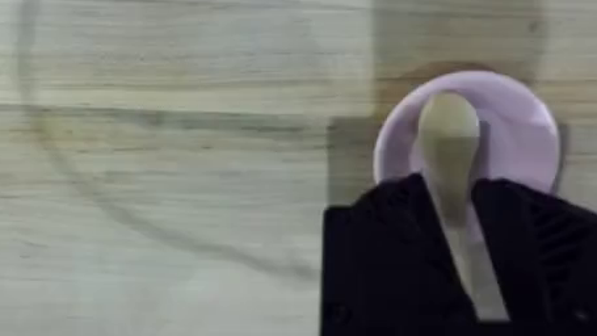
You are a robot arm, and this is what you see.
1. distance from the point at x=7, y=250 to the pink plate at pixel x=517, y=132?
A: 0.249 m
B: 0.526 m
A
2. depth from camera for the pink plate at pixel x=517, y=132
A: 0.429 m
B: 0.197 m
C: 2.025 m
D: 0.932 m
B
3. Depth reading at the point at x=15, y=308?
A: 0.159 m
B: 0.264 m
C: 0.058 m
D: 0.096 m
B
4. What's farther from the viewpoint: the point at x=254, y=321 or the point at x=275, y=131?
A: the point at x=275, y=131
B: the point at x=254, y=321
B
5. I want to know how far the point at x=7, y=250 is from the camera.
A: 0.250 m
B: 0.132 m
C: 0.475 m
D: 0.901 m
A
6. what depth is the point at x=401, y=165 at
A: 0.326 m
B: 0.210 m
B
